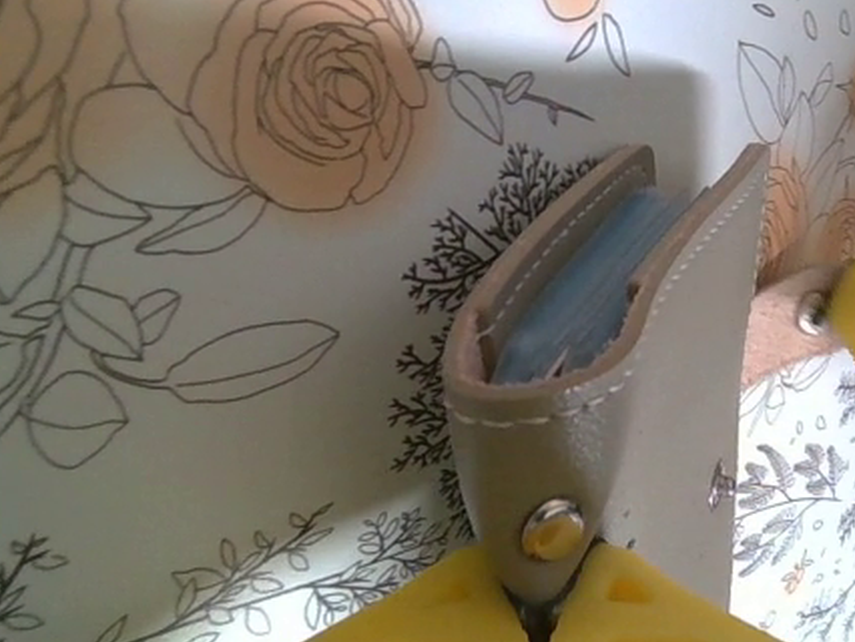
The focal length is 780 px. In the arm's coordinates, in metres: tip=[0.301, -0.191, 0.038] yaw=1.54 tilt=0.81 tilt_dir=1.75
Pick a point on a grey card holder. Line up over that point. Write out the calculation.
Grey card holder: at (617, 448)
Where the gripper would land: (410, 517)
Error right in the picture ≈ -0.002 m
Error up in the picture ≈ 0.025 m
Picture right, in the arm's axes = (cos(yaw), sin(yaw)) = (cos(1.54), sin(1.54)) = (0.031, 1.000)
Picture up, in the arm's axes = (-sin(yaw), cos(yaw)) = (-1.000, 0.031)
Move = error right × picture right + error up × picture up = -0.002 × (0.031, 1.000) + 0.025 × (-1.000, 0.031) = (-0.025, -0.001) m
New position = tip + move = (0.301, -0.191) + (-0.025, -0.001) = (0.276, -0.192) m
Distance to move = √((-0.025)² + (-0.001)²) = 0.025 m
Lined up to begin with (within 0.02 m)? 0.025 ≥ 0.02, so no
